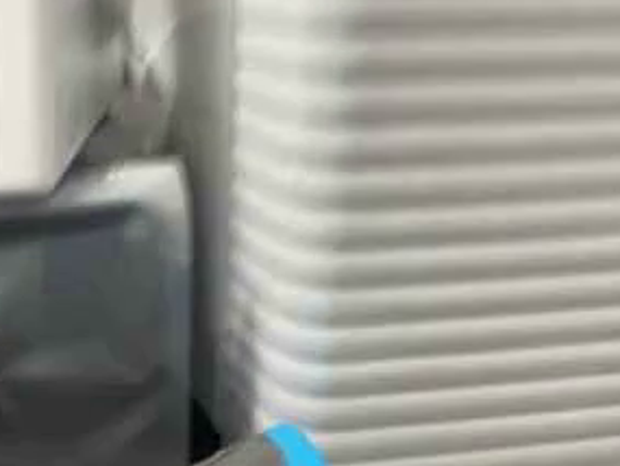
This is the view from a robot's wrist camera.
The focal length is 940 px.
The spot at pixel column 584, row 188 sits 0.19 metres from the camera.
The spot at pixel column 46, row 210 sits 0.18 metres from the camera.
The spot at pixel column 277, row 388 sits 0.19 metres from the camera.
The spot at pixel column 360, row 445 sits 0.19 metres from the camera.
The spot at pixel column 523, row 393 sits 0.20 metres from the camera.
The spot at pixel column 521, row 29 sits 0.18 metres from the camera.
